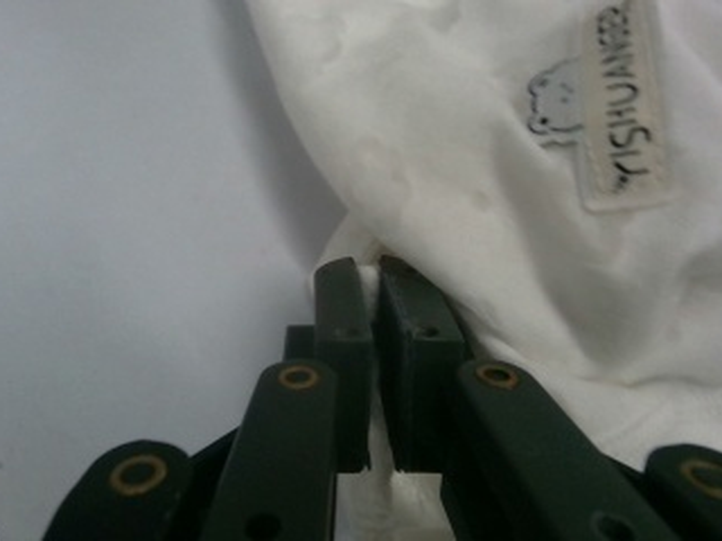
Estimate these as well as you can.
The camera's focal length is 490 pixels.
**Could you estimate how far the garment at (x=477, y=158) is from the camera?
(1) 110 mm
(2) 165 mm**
1

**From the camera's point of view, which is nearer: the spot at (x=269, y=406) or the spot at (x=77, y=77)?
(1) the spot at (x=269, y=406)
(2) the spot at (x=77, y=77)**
1

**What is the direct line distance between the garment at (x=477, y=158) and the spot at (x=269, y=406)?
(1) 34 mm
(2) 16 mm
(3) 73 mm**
3

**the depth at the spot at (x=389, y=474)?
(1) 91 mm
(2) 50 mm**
1

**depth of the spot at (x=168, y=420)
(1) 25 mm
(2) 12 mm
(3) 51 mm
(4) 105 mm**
4

